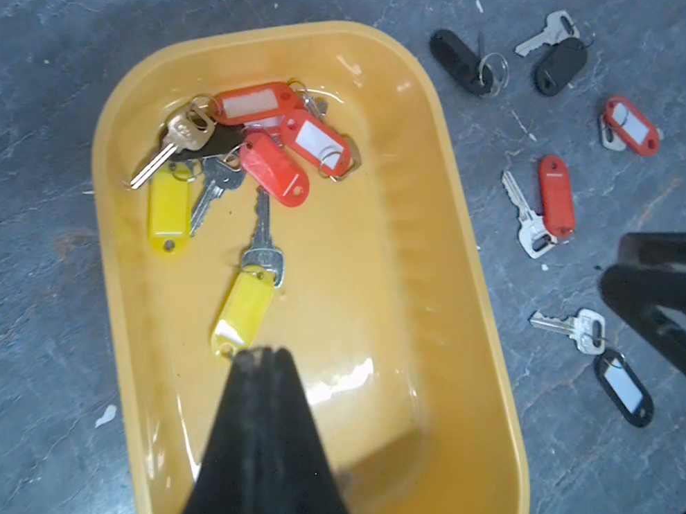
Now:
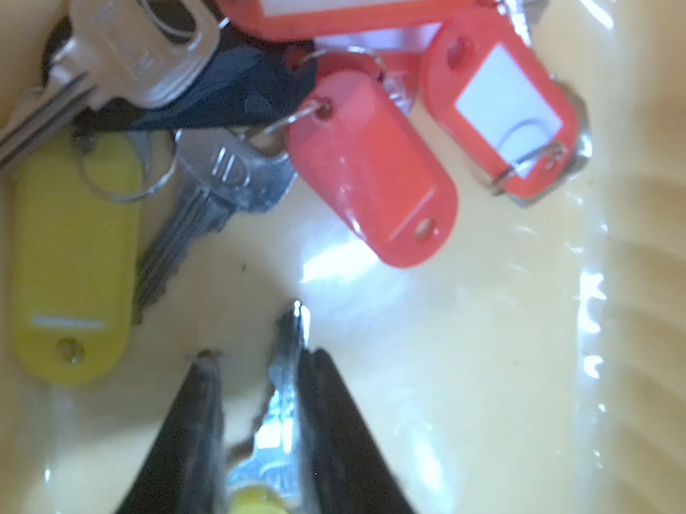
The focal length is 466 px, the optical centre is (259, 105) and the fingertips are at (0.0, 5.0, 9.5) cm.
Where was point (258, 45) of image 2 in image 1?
[227, 127]
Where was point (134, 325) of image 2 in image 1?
[191, 237]
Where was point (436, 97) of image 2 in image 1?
[288, 139]
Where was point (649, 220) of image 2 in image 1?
[387, 180]
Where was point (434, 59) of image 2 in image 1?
[284, 127]
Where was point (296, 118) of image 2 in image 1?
[239, 147]
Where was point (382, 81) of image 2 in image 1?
[269, 136]
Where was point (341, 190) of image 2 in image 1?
[260, 174]
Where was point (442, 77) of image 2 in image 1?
[288, 132]
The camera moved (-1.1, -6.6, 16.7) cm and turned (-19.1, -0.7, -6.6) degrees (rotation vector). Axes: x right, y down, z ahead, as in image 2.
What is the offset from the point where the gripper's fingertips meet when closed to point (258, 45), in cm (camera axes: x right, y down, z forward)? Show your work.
Match in image 1: (227, 127)
Lens distortion: small, but non-square pixels can throw off triangulation
Estimated depth ≈ 8.3 cm
Right of the camera = (x - centre x) × depth / focal length = (258 - 259) × 8.3 / 466 = 0.0 cm
Down from the camera = (y - centre y) × depth / focal length = (45 - 105) × 8.3 / 466 = -1.1 cm
From the fingertips = (right, down, depth) - fingertips = (0.0, -1.1, 8.3) - (0.0, 5.0, 9.5) = (0.0, -6.1, -1.2) cm
Between the fingers? no
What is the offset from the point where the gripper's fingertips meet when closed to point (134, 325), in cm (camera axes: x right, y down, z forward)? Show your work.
Match in image 1: (191, 237)
Lens distortion: small
With the camera's turn undone = (191, 237) rotated by (19.1, 0.7, 6.6) degrees = (194, 71)
Parallax in y = 71 - 325 = -254 px
Pixels from centre = 71 - 105 = -34 px
Depth = (focal length × move down - pixels from centre × move ahead) / parallax = (466 × (-6.6) - (-34) × 16.7) / (-254) = (-3075.6 - (-567.8)) / (-254) = -2507.8 / (-254) = 9.9 cm
Right of the camera ≈ -2.7 cm
Down from the camera ≈ 4.4 cm
From the fingertips = (right, down, depth) - fingertips = (-2.7, 4.4, 9.9) - (0.0, 5.0, 9.5) = (-2.7, -0.6, 0.4) cm
Between the fingers? maybe
